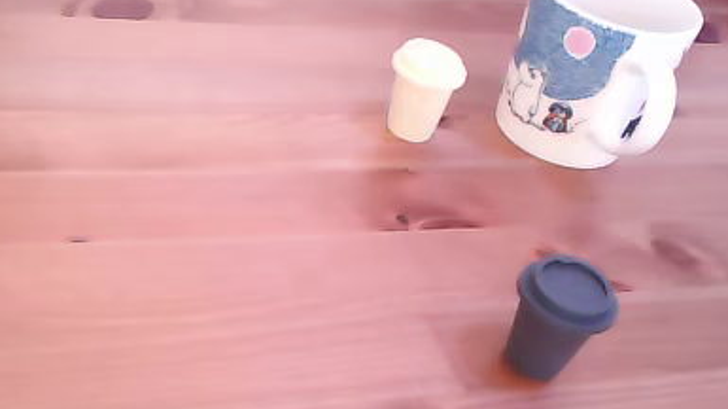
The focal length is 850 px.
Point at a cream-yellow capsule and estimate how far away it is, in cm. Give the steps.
Pixel: (422, 91)
Edges: (390, 131), (441, 46)
Apparent size = √((441 - 390)² + (131 - 46)²) = 99 px
True size ≈ 4.6 cm
Depth = focal length · true size / apparent size = 850 · 4.6 / 99 = 39.5 cm
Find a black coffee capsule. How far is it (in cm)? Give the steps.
Pixel: (560, 317)
Edges: (505, 361), (597, 268)
Apparent size = √((597 - 505)² + (361 - 268)²) = 131 px
True size ≈ 4.8 cm
Depth = focal length · true size / apparent size = 850 · 4.8 / 131 = 31.1 cm
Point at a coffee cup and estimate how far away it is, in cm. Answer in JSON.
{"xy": [583, 63], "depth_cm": 40.8}
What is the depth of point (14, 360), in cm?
28.8
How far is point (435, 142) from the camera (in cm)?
42.5
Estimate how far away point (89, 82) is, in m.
0.411
